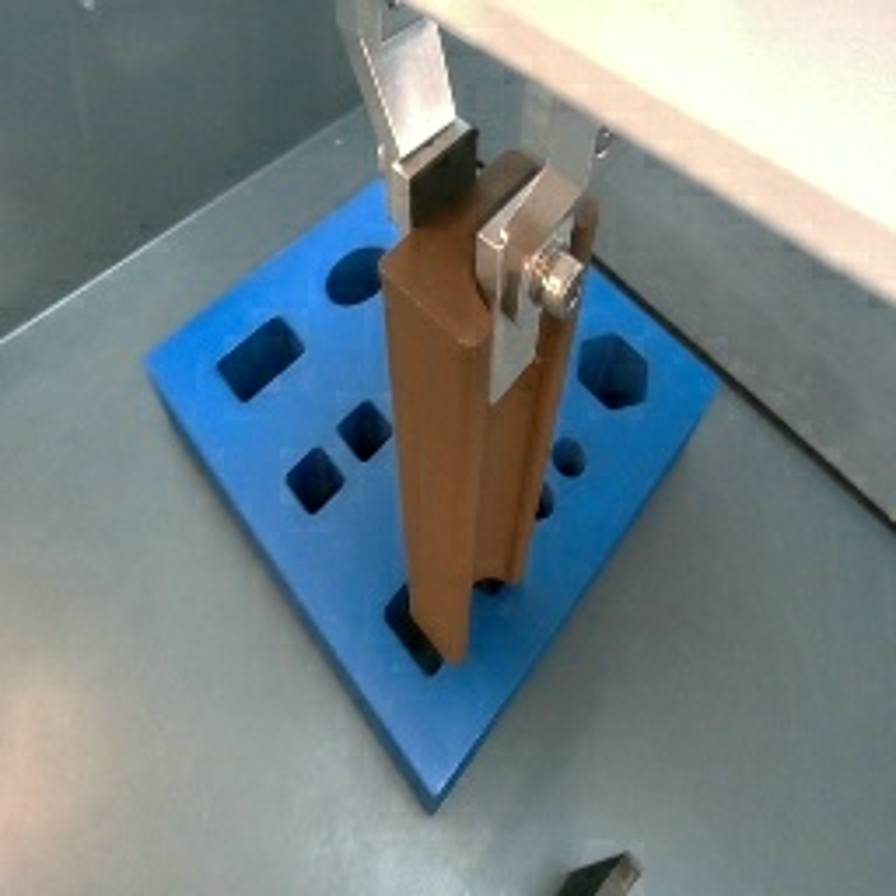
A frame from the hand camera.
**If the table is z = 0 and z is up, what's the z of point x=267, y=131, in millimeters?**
18 millimetres.

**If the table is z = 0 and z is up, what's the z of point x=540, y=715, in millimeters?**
0 millimetres.

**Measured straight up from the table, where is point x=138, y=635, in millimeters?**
0 millimetres.

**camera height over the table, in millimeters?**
282 millimetres.

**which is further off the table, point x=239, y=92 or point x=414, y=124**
Point x=414, y=124.

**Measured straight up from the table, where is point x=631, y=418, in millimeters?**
49 millimetres.

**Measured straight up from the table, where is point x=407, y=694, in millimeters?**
49 millimetres.

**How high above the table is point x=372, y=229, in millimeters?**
49 millimetres.

